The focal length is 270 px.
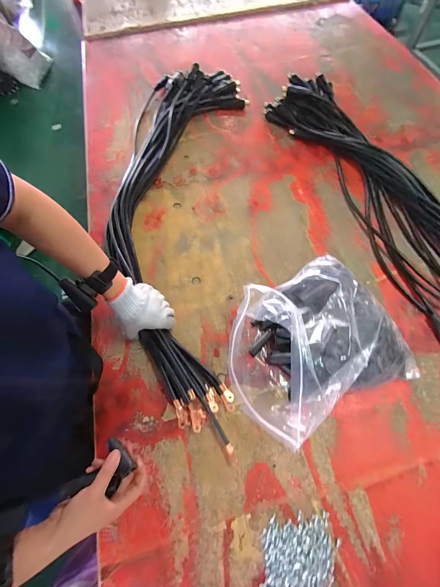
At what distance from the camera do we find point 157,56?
3.574ft

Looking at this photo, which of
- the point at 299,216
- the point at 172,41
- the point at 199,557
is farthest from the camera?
the point at 172,41

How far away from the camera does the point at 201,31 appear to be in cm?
116.1

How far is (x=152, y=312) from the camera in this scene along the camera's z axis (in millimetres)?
504

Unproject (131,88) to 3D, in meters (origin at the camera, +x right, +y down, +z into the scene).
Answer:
(-0.334, -0.768, 1.008)

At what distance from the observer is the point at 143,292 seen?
0.517m

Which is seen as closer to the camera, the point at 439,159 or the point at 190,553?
the point at 190,553

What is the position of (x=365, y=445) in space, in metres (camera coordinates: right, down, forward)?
(0.260, 0.271, 0.479)

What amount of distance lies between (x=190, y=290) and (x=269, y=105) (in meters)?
0.686

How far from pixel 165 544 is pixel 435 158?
1114 mm

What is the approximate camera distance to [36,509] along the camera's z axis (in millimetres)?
358

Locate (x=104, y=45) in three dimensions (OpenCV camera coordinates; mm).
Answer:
(-502, -1076, 1165)

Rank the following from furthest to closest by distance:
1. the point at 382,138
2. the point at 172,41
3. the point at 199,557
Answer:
the point at 172,41 → the point at 382,138 → the point at 199,557

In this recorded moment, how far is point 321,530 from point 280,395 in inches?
8.16

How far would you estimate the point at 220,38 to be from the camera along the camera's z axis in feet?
3.758

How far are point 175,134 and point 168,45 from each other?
0.554 m

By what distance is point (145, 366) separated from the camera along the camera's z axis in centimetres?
55.2

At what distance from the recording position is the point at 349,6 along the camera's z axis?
4.016 ft

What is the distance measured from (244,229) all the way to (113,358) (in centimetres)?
43.7

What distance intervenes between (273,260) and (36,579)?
144.8 centimetres

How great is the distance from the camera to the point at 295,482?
0.458 meters

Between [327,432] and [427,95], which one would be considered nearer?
[327,432]

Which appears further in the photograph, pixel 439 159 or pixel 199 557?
pixel 439 159
